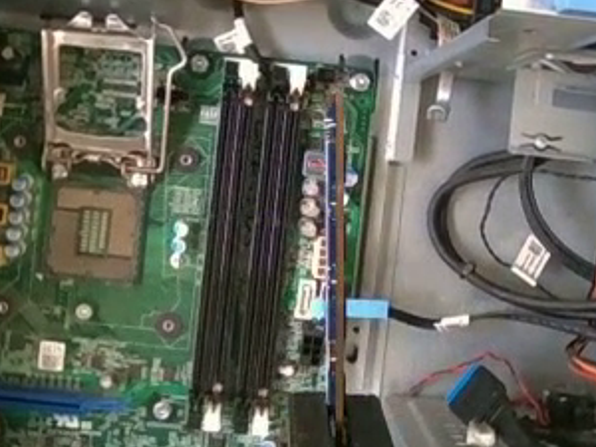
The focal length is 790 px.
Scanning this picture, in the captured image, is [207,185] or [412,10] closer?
[412,10]

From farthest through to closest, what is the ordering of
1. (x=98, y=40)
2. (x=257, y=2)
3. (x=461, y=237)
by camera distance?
(x=461, y=237), (x=257, y=2), (x=98, y=40)

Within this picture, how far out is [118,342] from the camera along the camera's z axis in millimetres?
357

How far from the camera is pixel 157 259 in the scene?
35.4 centimetres

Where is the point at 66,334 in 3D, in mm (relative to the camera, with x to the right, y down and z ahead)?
(-105, 50, 356)

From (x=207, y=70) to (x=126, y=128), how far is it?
4.5 centimetres

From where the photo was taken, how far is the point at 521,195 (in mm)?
345

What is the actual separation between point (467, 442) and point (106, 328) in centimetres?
16.3

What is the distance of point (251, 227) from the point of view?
349 millimetres

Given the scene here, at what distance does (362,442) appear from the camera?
0.134 meters

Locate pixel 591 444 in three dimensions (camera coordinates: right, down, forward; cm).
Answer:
(11.1, 8.3, 30.4)

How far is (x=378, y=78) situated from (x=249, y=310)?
0.398 feet

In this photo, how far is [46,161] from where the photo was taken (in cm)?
34.5

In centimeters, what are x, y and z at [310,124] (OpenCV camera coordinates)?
(0.6, -4.5, 35.1)

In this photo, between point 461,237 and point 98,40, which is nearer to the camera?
point 98,40

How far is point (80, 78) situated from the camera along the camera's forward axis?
34.4 centimetres

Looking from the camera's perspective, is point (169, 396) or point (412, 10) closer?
point (412, 10)

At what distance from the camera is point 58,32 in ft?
1.054

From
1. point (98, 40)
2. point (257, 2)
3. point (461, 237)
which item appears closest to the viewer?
point (98, 40)

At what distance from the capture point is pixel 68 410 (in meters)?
0.355

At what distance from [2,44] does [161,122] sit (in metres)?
0.079

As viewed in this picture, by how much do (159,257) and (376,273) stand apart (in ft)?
0.332

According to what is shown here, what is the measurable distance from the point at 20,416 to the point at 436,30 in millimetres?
256
